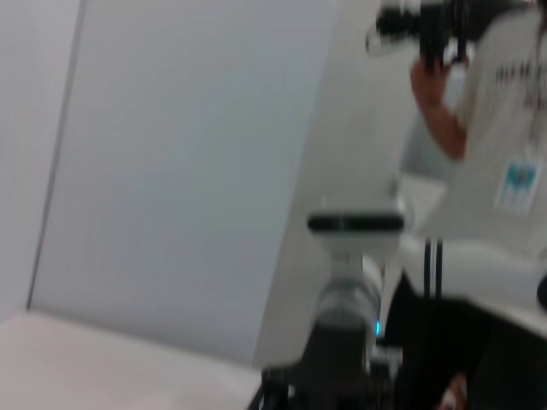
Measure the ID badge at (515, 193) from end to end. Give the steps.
Physical size: about 10.4 cm
Edge pixels: (510, 214), (526, 160)
Apparent size = sqrt((526 - 510)^2 + (214 - 160)^2) = 56 px
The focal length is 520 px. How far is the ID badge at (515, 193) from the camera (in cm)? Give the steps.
Distance from the camera = focal length * physical size / apparent size = 520 * 10.4 / 56 = 96.6 cm
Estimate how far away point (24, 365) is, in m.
0.686
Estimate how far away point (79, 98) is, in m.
0.818
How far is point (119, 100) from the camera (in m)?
0.820
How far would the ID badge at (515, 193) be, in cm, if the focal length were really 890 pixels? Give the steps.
Distance from the camera = focal length * physical size / apparent size = 890 * 10.4 / 56 = 165.3 cm
